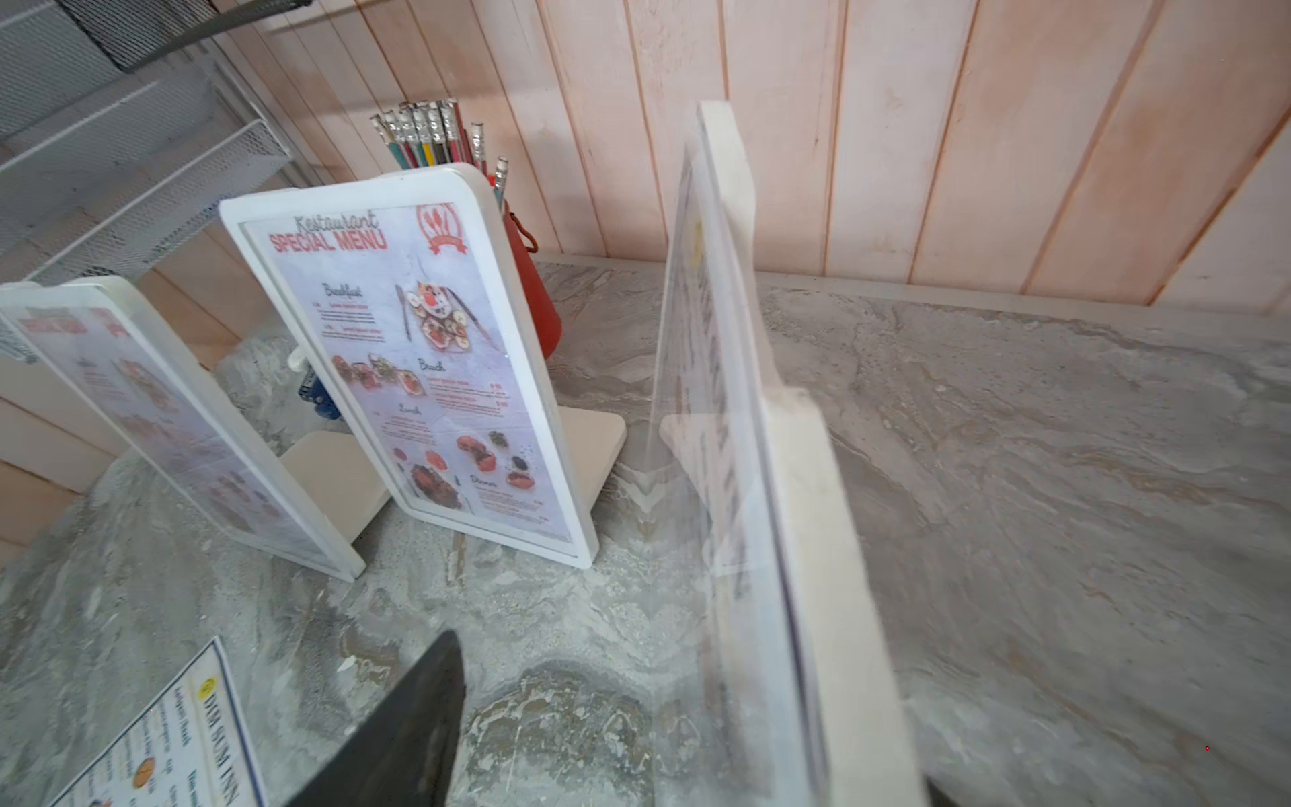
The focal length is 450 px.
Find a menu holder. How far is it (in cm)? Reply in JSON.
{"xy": [383, 264], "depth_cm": 19.7}
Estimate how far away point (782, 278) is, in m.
0.39
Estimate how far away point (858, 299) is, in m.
0.34
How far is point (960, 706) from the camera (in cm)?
20.0
